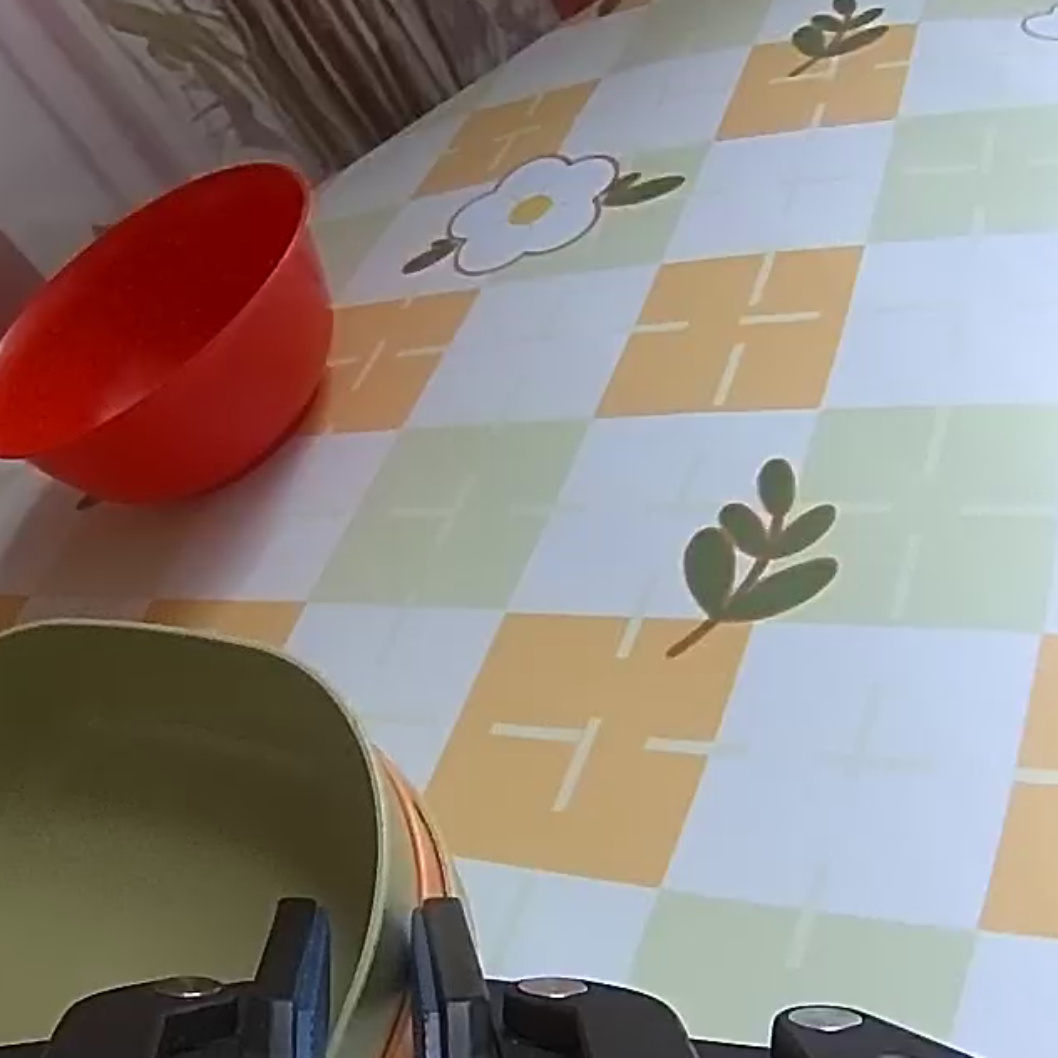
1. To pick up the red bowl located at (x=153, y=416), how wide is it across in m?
about 0.092 meters
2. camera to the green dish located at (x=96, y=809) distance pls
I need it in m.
about 0.212 meters
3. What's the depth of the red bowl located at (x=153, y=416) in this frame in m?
about 0.304 meters
